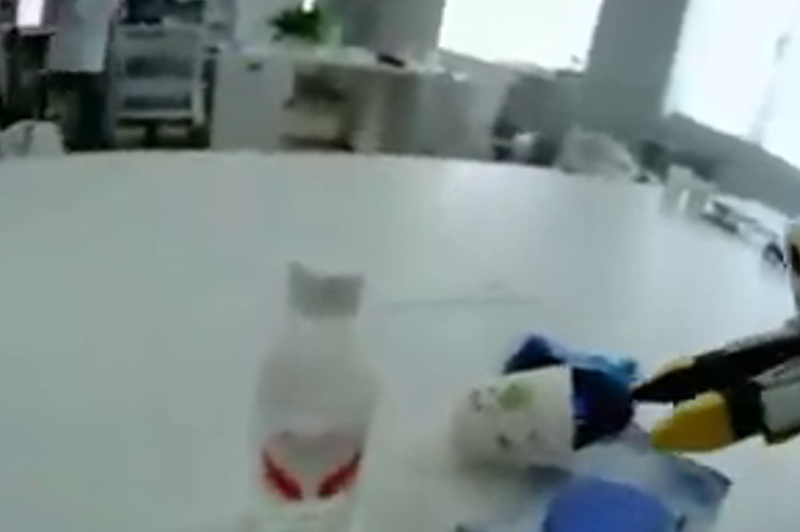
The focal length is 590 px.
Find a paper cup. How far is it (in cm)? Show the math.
Position in the image: (517, 420)
Endpoints: (453, 417), (572, 417)
Apparent span = 572 − 453 = 119 px
Real span ≈ 7.9 cm
Depth = focal length × real span / apparent span = 590 × 7.9 / 119 = 39.2 cm
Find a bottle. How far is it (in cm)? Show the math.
Position in the image: (315, 387)
Endpoints: (258, 410), (367, 428)
Apparent span = √((367 − 258)² + (428 − 410)²) = 110 px
Real span ≈ 4.9 cm
Depth = focal length × real span / apparent span = 590 × 4.9 / 110 = 26.3 cm
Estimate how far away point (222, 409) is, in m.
0.413
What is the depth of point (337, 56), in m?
3.142
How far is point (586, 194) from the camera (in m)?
1.218
